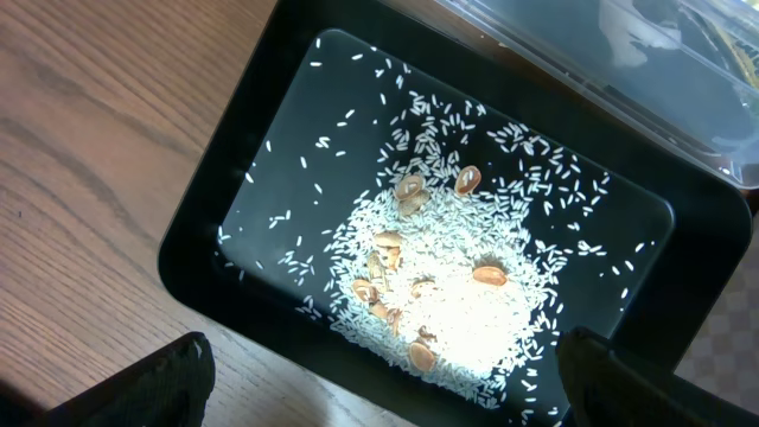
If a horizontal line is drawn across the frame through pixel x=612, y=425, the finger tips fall above it.
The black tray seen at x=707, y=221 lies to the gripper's right.
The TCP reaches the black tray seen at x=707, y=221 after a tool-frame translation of 18.2 cm right, 2.5 cm down and 11.9 cm forward.
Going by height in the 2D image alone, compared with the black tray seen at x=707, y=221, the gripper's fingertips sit lower.
